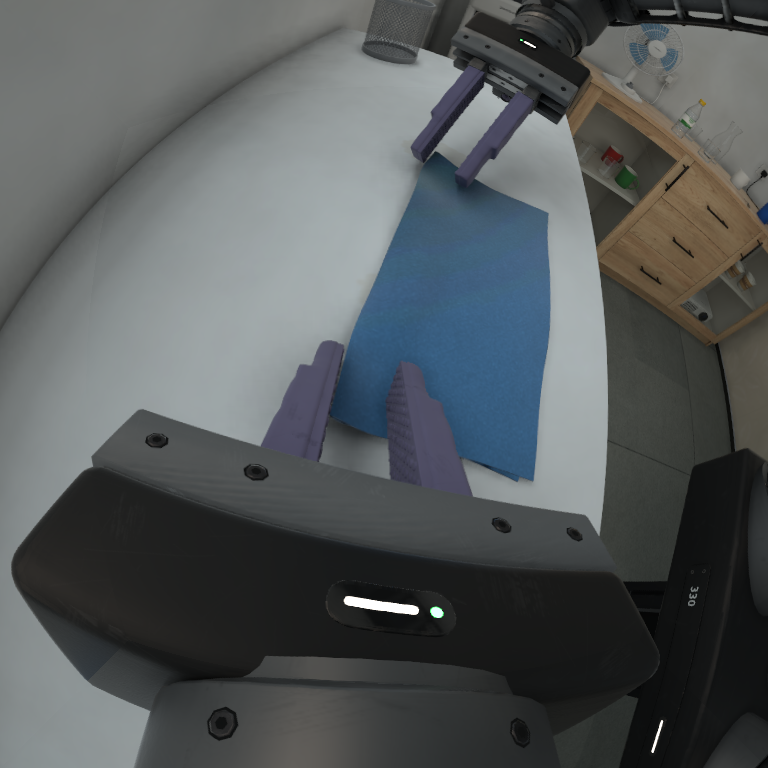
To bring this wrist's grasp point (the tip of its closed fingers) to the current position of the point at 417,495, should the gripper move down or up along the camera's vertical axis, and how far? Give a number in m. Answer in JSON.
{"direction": "down", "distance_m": 0.028}

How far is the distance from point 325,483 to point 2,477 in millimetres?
205

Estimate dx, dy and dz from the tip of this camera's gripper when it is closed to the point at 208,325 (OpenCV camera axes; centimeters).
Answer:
(-8.6, -2.7, 0.4)

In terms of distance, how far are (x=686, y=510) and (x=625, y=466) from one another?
125.3 centimetres

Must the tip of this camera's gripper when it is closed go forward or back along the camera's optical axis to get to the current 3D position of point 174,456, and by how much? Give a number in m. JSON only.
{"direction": "back", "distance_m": 0.124}

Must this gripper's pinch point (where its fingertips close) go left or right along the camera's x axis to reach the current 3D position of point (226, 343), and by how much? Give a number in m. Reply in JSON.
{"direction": "left", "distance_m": 0.074}

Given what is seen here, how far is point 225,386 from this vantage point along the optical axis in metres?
0.180

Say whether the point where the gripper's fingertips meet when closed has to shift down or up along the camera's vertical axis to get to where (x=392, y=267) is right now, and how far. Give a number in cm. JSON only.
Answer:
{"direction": "up", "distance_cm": 6.7}

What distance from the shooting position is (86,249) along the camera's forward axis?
7.34 inches

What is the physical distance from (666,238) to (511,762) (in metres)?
2.069

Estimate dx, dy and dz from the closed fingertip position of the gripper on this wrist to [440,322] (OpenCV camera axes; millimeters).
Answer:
(43, -32, 38)

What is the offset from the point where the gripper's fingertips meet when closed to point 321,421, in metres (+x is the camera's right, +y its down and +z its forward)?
(-0.010, 0.016, -0.075)

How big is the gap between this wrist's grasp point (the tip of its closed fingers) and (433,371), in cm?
4.4

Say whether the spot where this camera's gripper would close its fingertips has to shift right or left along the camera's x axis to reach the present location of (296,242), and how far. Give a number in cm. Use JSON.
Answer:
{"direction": "left", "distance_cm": 4.6}

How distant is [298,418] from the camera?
0.107 meters

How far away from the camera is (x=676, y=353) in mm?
1718

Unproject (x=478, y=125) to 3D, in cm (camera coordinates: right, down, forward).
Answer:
(10.8, -29.5, 35.3)

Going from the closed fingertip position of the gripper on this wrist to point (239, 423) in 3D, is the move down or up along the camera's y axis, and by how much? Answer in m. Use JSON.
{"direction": "down", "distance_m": 0.024}

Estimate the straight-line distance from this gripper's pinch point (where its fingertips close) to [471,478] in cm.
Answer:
7.8

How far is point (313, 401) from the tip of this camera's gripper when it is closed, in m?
0.070
